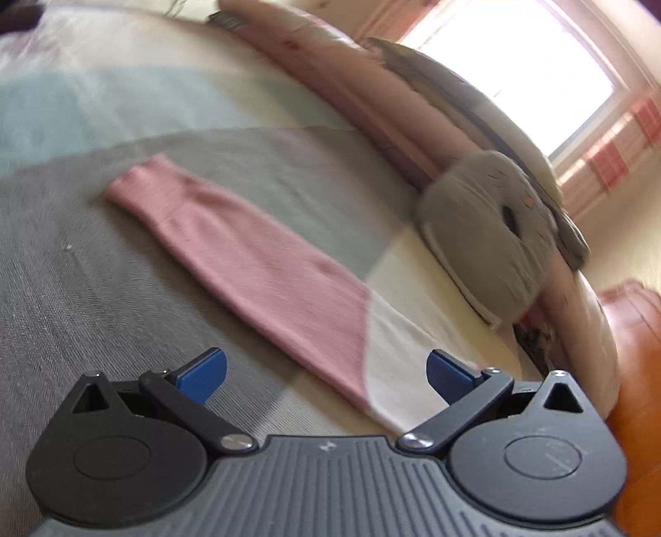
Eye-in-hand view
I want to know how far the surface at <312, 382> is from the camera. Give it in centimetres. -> Roughly 18.3 centimeters
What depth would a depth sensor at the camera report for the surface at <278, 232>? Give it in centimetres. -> Roughly 24.2 centimeters
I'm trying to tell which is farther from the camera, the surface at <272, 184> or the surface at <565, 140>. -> The surface at <565, 140>
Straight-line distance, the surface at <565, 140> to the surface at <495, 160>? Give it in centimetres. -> Roughly 206.7 centimeters
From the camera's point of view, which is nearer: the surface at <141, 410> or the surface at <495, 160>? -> The surface at <141, 410>
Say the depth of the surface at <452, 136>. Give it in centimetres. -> Roughly 60.8 centimeters
